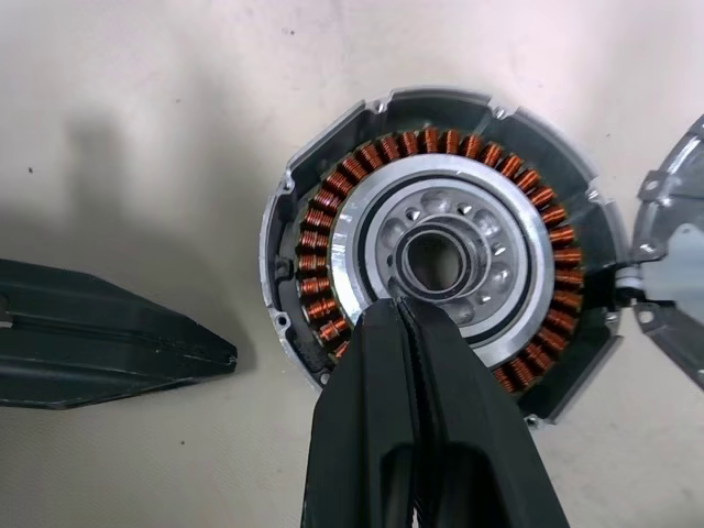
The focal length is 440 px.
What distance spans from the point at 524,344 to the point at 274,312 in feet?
0.20

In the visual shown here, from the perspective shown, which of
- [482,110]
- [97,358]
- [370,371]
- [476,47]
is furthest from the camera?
[476,47]

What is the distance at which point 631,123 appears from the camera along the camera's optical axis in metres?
0.15

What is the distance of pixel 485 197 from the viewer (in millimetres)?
108

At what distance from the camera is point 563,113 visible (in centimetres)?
14.8

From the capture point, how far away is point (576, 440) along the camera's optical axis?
11.8 centimetres

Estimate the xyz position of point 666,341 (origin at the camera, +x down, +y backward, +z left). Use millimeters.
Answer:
(18, -97, -72)

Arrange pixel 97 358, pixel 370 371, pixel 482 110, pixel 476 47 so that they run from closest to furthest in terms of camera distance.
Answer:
pixel 370 371
pixel 97 358
pixel 482 110
pixel 476 47

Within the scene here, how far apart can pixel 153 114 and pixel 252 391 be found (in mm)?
94

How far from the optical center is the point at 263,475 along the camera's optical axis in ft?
0.38

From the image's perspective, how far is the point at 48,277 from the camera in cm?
9.5

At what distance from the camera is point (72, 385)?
0.295ft

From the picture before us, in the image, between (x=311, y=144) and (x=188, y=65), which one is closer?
(x=311, y=144)

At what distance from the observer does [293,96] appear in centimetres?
14.7

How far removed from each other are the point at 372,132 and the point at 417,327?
6.6 cm

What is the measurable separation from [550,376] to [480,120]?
71 millimetres

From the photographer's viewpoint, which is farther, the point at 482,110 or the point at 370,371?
the point at 482,110

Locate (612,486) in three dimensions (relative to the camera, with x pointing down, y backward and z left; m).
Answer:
(0.061, -0.117, -0.072)

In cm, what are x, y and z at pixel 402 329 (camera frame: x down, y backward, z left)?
(1.2, -7.8, -1.0)

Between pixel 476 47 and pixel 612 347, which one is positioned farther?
pixel 476 47

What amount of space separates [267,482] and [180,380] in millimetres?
38

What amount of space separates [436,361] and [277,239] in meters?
0.06

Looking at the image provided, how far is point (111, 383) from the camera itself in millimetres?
92
